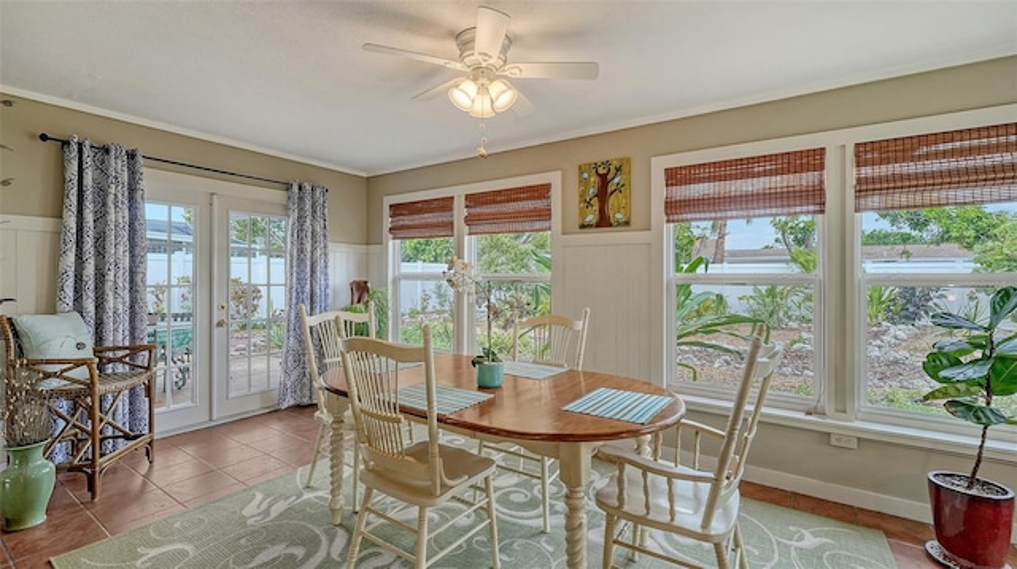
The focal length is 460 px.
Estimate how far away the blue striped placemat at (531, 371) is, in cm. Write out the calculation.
Endpoints: (503, 363), (564, 371)
Actual span: about 34.3 cm
Span in pixels = sqrt((564 - 503)^2 + (371 - 363)^2) = 62 px
Depth = focal length * actual span / span in pixels = 460 * 34.3 / 62 = 254.5 cm
